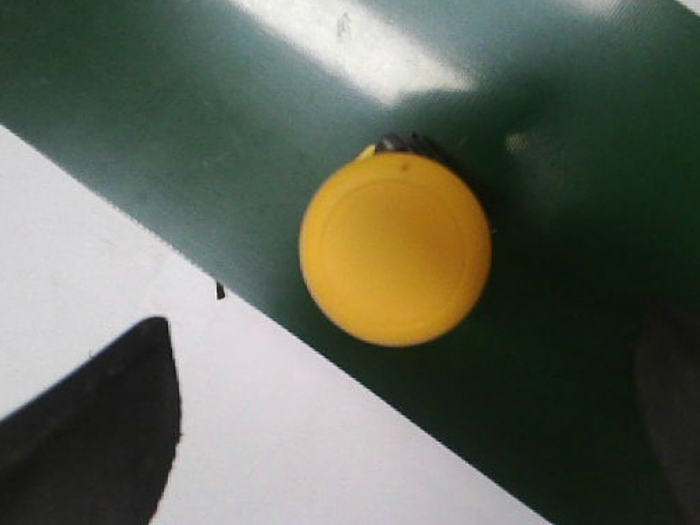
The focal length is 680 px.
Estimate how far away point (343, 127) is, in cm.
20.9
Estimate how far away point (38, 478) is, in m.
0.074
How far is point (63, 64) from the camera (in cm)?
21.7
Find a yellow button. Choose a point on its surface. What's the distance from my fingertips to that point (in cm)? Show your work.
Where the fingertips would meet: at (418, 363), depth ~ 11.7 cm
Yellow button: at (395, 229), depth ~ 11.5 cm
Ahead = object depth - fingertip depth = 11.5 - 11.7 = -0.2 cm
Right of the fingertips ~ -0.4 cm
Down from the fingertips ~ -2.3 cm
Total distance = sqrt(ahead**2 + right**2 + down**2) = sqrt((-0.2)**2 + (-0.4)**2 + (-2.3)**2) = 2.3 cm
